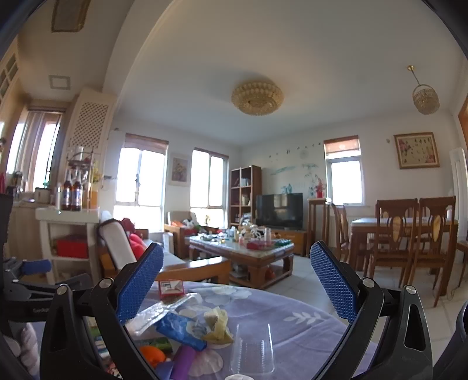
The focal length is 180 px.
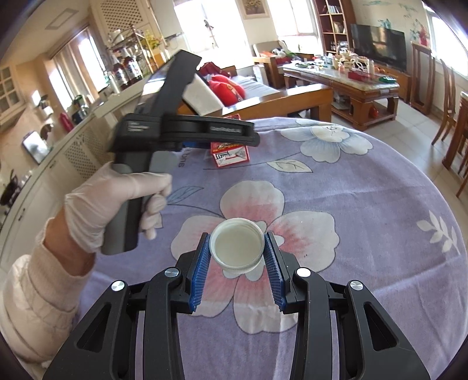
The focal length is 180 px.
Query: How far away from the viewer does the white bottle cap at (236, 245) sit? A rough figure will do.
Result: 0.1 meters
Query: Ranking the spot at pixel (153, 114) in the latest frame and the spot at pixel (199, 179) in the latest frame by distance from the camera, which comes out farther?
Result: The spot at pixel (199, 179) in the latest frame
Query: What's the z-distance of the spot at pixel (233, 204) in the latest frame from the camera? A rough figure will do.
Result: 0.2 meters
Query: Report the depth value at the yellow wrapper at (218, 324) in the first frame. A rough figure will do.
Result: 0.2 meters
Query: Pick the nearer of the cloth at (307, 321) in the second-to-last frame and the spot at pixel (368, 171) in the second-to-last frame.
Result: The cloth at (307, 321) in the second-to-last frame
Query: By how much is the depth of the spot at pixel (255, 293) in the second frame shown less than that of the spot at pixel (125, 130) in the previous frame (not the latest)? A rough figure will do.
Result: 2.8 meters
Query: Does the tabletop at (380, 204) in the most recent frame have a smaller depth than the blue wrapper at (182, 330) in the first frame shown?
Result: Yes
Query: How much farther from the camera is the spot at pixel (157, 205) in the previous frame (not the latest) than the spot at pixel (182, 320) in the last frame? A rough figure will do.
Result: 3.2 meters
